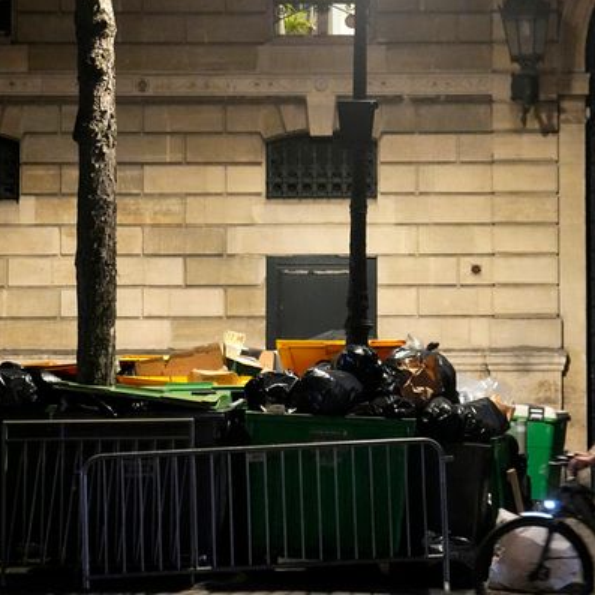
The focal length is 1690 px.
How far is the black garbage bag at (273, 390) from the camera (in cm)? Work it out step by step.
Edges: (243, 389), (292, 389)
Real size ≈ 34.2 cm
Size in the image = 292 − 243 = 49 px
Depth = focal length × real size / size in the image = 1690 × 34.2 / 49 = 1179.6 cm
